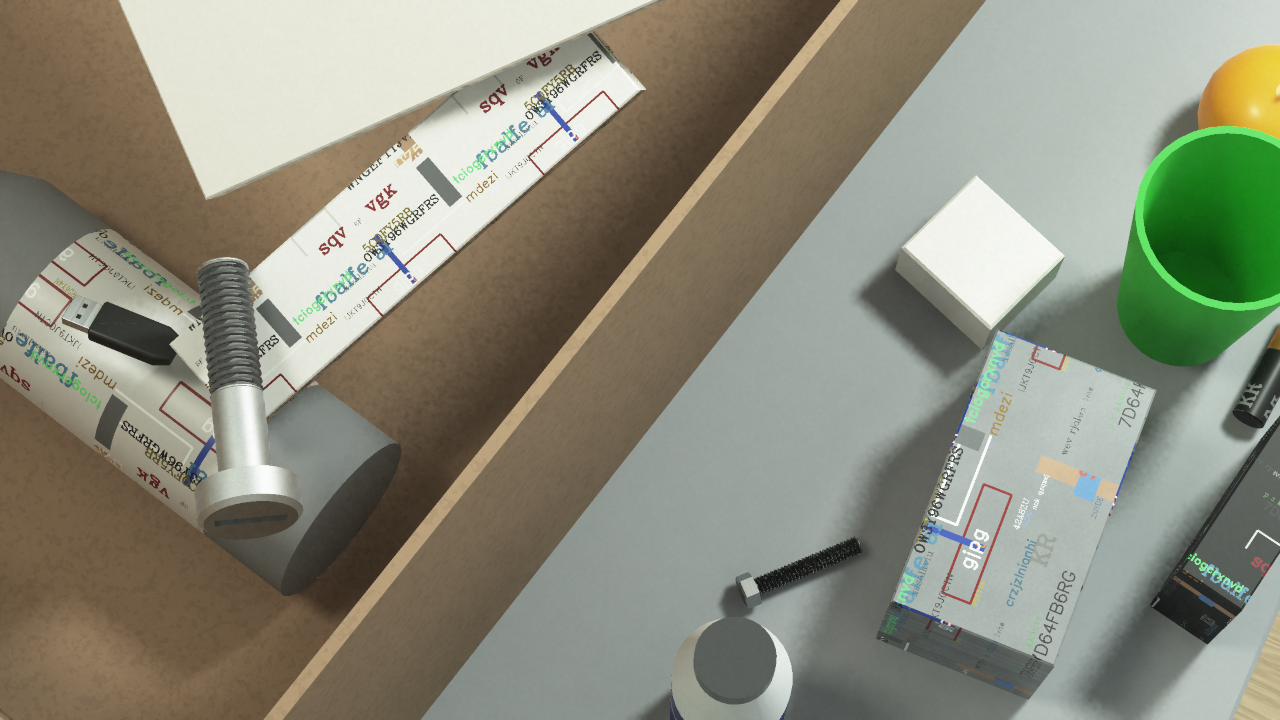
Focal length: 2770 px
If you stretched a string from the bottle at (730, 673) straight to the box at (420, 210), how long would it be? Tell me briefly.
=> Best guess: 208 mm.
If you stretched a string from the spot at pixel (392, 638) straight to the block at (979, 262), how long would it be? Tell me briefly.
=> Best guess: 319 mm.
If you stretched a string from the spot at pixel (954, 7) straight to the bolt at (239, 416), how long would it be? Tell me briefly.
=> Best guess: 362 mm.
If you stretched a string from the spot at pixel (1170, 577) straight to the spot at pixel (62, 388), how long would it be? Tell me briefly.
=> Best guess: 451 mm.
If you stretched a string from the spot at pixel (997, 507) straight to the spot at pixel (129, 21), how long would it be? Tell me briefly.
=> Best guess: 380 mm.
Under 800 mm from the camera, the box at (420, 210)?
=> No
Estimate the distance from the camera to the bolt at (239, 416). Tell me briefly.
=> Around 1002 mm.
